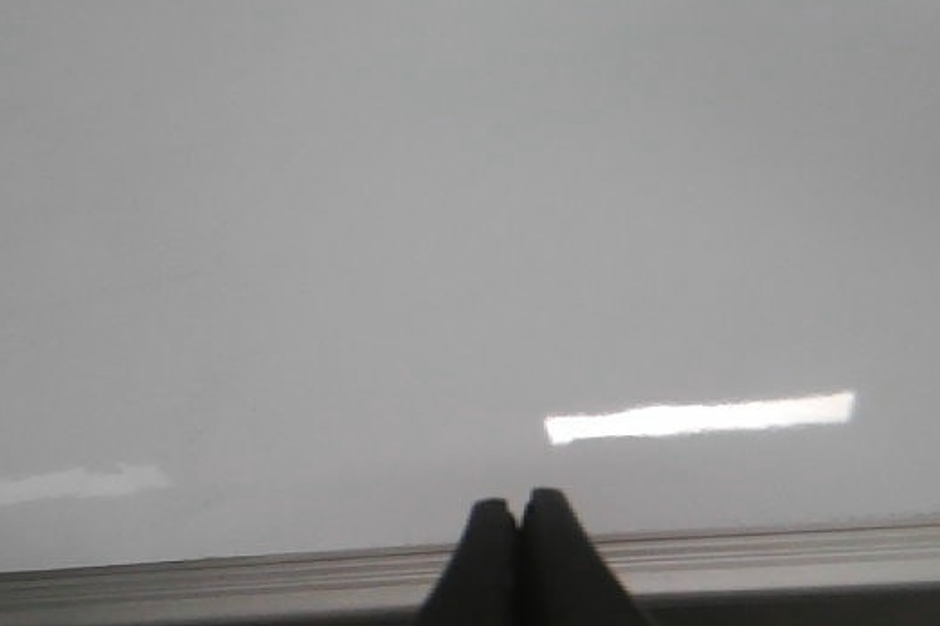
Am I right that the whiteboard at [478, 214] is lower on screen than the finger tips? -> No
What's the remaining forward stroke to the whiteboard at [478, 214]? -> Roughly 17.4 cm
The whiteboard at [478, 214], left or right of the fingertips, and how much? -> Left 1.2 cm
